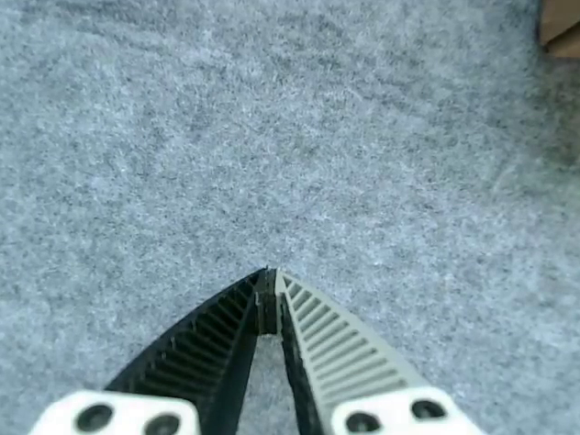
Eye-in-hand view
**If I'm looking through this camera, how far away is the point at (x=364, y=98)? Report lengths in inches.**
4.8 in

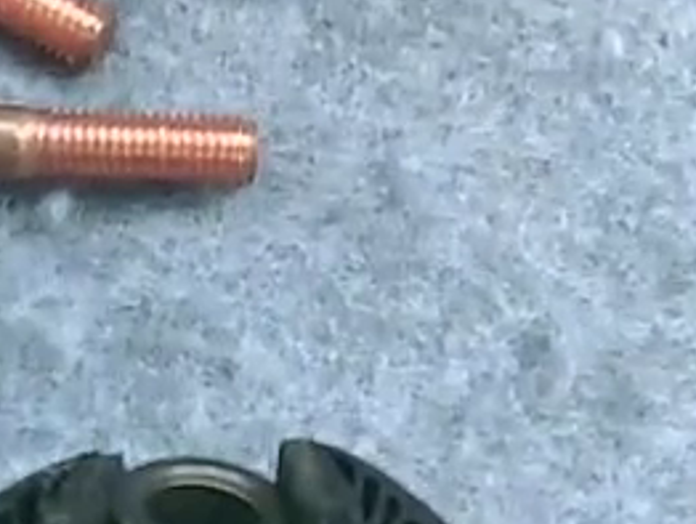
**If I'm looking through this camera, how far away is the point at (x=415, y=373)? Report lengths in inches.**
6.1 in

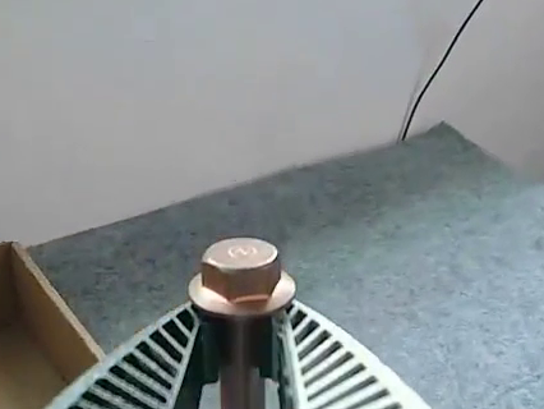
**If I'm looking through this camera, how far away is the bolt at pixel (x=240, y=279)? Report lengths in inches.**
4.4 in

